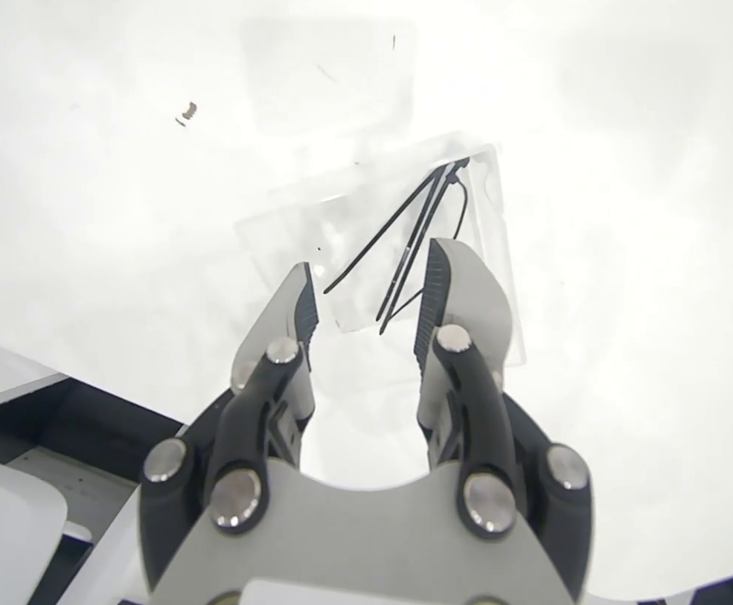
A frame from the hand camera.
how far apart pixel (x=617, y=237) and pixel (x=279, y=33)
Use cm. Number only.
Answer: 16.9
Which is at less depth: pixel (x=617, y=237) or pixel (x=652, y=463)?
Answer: pixel (x=617, y=237)
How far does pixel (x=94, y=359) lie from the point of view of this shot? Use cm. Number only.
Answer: 21.9
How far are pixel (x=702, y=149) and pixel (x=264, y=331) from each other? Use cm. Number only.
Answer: 18.2
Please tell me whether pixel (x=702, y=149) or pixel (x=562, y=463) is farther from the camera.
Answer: pixel (x=702, y=149)
